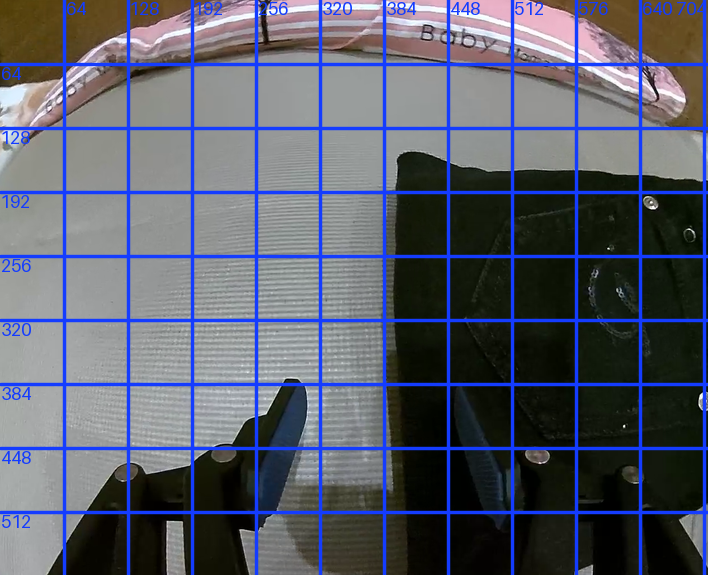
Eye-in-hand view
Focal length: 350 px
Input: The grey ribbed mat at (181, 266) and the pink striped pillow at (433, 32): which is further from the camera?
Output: the pink striped pillow
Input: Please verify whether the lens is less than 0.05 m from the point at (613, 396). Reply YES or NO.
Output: NO
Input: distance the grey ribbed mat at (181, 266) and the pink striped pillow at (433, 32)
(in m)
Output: 0.380 m
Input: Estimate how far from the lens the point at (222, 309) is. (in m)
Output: 0.185 m
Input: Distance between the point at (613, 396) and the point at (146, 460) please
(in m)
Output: 0.227 m
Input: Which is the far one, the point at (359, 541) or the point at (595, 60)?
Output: the point at (595, 60)
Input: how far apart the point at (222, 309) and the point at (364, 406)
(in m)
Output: 0.094 m
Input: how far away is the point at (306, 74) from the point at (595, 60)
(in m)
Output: 0.403 m
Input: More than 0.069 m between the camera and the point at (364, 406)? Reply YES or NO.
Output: YES
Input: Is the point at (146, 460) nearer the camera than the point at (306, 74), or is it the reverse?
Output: the point at (146, 460)
